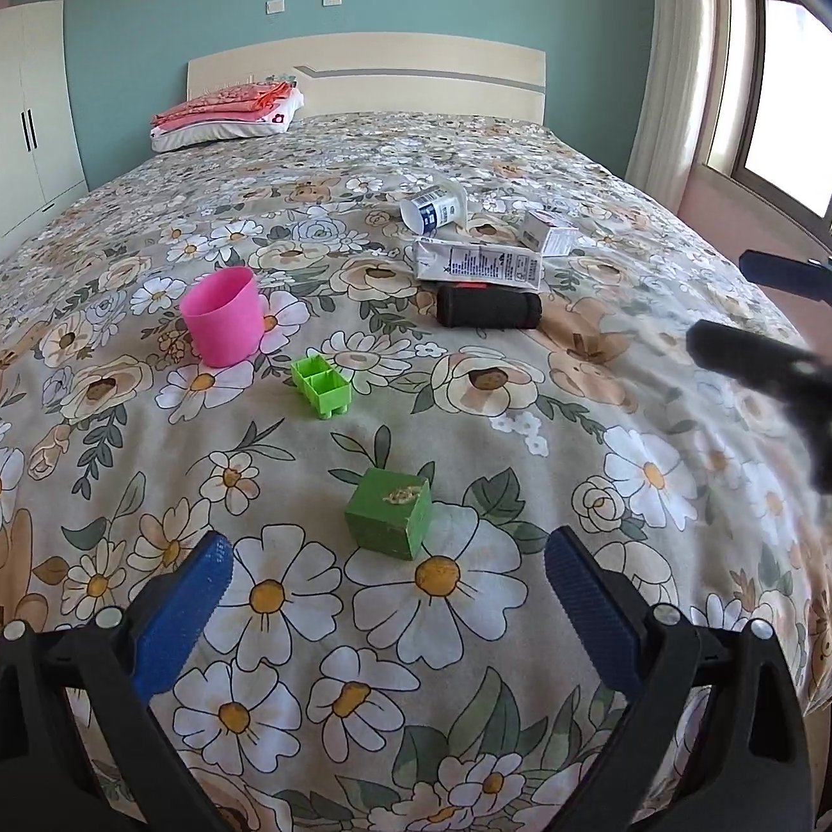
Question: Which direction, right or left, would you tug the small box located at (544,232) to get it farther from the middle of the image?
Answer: Right

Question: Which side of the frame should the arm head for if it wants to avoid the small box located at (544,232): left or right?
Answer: Left

